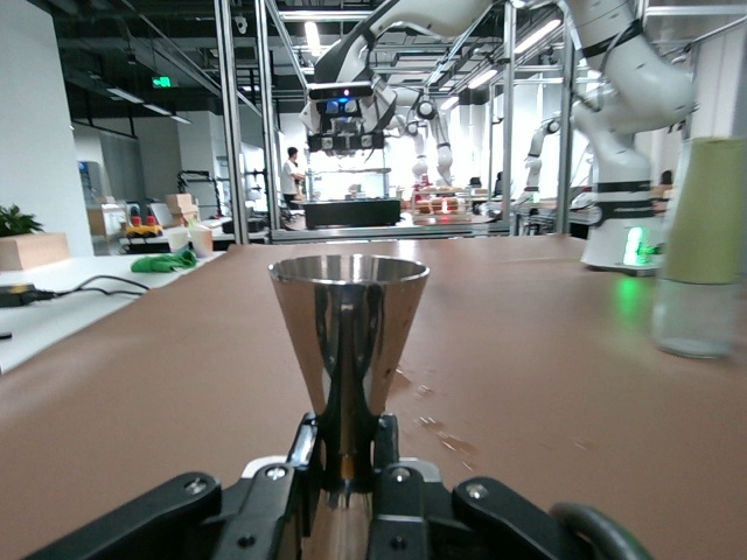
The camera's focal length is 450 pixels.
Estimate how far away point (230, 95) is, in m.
1.476
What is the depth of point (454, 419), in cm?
38.1
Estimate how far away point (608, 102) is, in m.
0.896
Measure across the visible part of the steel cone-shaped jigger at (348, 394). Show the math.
Actual span ≈ 7.7 cm
Edges: (348, 256), (348, 490)
Span in pixels = 490 − 256 = 234 px
